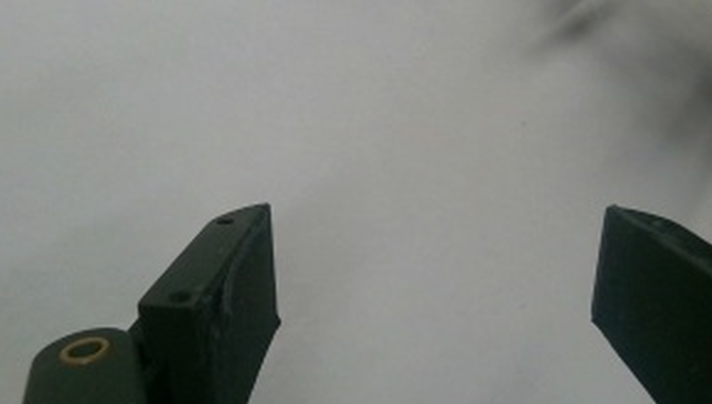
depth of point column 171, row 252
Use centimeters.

It's roughly 16.2 centimeters from the lens.

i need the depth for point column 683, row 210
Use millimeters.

Looks like 271 millimeters.

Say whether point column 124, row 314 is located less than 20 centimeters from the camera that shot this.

yes

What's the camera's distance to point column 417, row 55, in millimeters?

Looks like 253 millimeters.

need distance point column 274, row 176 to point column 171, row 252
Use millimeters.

Roughly 45 millimeters in a straight line.

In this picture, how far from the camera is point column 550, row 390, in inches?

That's 7.3 inches.

